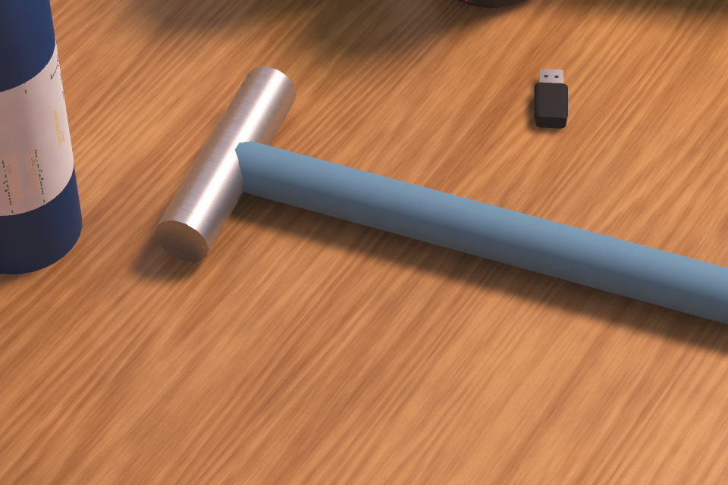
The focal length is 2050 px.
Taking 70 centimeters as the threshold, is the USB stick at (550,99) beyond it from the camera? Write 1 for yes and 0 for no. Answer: 1
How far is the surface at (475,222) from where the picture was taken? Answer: about 93.9 centimeters
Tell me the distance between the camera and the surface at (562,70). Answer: about 103.3 centimeters
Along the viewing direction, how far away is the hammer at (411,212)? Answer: about 94.6 centimeters
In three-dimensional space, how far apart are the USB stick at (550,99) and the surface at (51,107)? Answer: about 26.0 centimeters
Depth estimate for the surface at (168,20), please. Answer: about 106.8 centimeters
